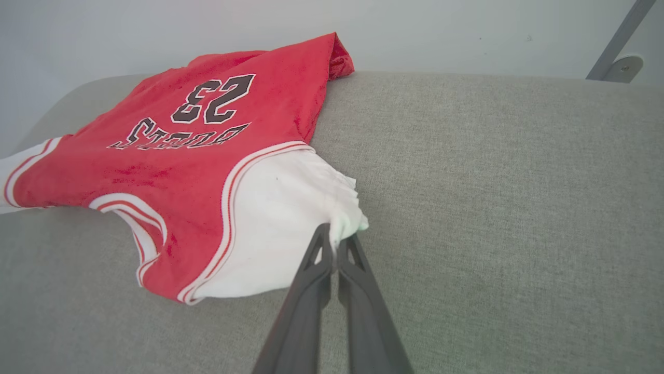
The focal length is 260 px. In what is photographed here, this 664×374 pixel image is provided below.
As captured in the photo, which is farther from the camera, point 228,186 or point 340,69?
point 340,69

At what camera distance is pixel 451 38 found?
38.0 centimetres

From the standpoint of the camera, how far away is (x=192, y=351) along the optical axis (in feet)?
0.597

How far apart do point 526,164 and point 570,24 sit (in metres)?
0.279

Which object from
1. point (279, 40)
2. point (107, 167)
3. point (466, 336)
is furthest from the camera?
point (279, 40)

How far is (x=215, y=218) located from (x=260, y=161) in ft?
0.174

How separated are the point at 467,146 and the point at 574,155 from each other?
0.273 ft

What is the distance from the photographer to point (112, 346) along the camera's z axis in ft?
0.652

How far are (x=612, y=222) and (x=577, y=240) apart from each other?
0.107 ft

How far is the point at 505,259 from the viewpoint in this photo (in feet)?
0.562

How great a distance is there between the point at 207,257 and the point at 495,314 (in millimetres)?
191

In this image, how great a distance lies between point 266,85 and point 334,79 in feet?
0.255

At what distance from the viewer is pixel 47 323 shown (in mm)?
225

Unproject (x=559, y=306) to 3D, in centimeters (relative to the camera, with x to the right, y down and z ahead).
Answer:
(14.2, 7.4, 15.4)

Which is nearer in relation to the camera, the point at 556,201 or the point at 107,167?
the point at 556,201

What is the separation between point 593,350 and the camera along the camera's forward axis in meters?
0.140

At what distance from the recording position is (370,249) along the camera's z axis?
189 millimetres

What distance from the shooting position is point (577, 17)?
0.313 meters

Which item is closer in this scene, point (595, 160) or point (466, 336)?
point (466, 336)

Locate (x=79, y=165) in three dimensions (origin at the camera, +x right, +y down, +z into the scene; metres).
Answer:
(-0.256, -0.021, 0.252)

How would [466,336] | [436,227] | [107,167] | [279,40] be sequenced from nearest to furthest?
[466,336]
[436,227]
[107,167]
[279,40]

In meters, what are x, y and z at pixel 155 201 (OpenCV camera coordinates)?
(-0.148, 0.013, 0.216)

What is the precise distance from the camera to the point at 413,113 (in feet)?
0.831
